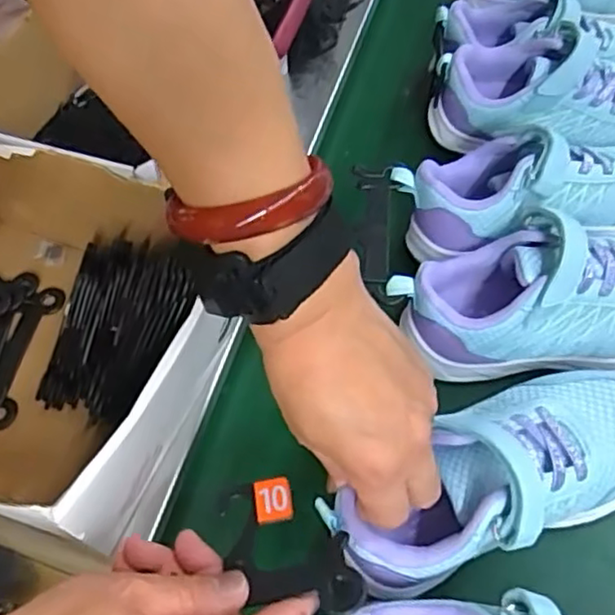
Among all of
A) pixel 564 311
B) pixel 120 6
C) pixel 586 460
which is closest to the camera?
pixel 120 6

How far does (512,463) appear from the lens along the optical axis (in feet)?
1.011

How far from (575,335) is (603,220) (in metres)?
0.087

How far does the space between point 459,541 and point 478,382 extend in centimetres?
12.3

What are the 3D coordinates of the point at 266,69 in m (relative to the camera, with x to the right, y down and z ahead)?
(-0.015, -0.088, 0.234)

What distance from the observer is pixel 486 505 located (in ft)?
1.046

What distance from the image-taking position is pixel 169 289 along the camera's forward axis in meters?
0.343

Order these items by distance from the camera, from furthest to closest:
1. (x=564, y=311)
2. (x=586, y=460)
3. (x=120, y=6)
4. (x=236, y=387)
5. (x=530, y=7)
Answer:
(x=530, y=7), (x=236, y=387), (x=564, y=311), (x=586, y=460), (x=120, y=6)

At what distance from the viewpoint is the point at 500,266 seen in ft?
1.367

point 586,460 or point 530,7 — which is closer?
point 586,460

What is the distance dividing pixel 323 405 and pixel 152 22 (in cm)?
16.3

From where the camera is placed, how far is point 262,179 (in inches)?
9.73

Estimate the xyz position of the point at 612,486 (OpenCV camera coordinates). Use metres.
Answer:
(0.152, 0.088, 0.343)

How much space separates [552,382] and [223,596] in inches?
8.34

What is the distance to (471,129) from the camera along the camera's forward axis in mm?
485

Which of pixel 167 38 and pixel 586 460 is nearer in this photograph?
pixel 167 38

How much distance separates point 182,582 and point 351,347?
12.4 cm

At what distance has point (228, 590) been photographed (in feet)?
0.949

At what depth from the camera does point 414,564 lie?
323mm

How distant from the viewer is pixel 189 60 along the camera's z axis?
213 mm

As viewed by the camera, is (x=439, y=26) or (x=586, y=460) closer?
(x=586, y=460)

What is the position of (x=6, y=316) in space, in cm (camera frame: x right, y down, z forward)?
(-21.0, 0.6, 44.2)

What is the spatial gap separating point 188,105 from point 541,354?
0.896ft
